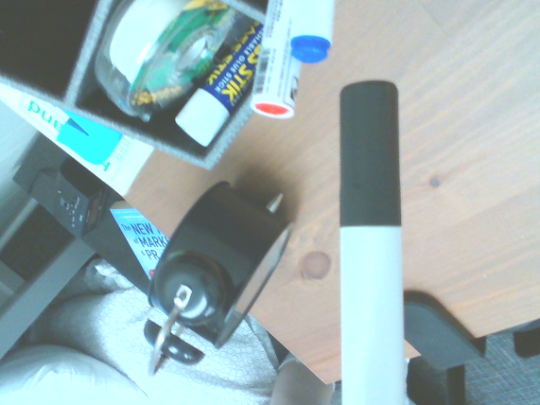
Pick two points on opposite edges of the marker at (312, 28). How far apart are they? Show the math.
True span ~ 1.4 cm
Edges: (292, 28), (332, 28)
Apparent span = 332 - 292 = 40 px
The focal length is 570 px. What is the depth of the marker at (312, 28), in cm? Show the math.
Distance from the camera = focal length * true span / apparent span = 570 * 1.4 / 40 = 19.9 cm
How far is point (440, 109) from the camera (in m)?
0.30
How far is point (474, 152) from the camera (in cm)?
30.8
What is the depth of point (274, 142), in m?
0.35
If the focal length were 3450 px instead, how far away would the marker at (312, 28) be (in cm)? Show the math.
Distance from the camera = focal length * true span / apparent span = 3450 * 1.4 / 40 = 120.8 cm
